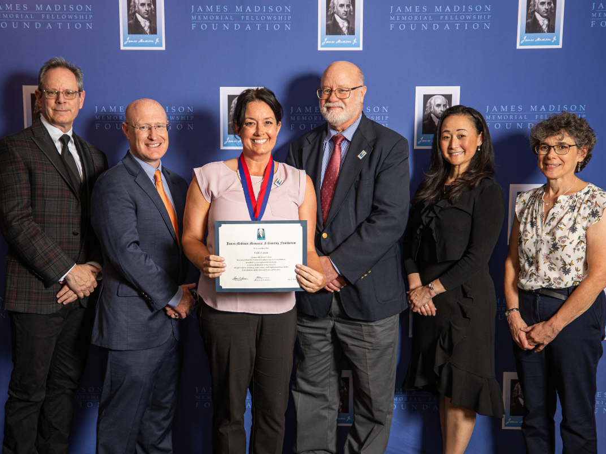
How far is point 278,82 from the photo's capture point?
2.66 metres

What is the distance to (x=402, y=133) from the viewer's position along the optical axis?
2.68 meters

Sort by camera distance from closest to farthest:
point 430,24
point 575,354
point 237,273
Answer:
point 237,273
point 575,354
point 430,24

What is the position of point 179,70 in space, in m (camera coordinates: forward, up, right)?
(2.65, 0.98, -0.77)

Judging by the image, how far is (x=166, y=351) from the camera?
2116 millimetres

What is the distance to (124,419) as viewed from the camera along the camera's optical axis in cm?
201

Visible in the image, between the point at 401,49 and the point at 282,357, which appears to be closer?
the point at 282,357

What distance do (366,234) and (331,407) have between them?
1.08m

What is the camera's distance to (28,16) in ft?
8.62

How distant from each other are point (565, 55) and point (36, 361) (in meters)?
3.48

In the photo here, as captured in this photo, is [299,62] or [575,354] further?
[299,62]

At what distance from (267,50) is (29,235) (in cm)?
170

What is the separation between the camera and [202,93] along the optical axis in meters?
2.67

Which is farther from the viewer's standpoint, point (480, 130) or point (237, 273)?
point (480, 130)

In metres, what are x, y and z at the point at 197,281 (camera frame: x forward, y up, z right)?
(2.41, -0.31, -0.60)

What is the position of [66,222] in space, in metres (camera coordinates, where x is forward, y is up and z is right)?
(2.18, 0.02, -1.22)

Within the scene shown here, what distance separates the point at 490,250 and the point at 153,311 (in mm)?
1729

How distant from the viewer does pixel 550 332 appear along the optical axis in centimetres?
210

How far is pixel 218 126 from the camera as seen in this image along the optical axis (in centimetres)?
270

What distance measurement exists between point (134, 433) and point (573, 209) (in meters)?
2.42

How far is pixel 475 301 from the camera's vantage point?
86.9 inches

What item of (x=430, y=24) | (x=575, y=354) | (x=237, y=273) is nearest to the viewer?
(x=237, y=273)

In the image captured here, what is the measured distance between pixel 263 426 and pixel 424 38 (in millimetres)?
2392
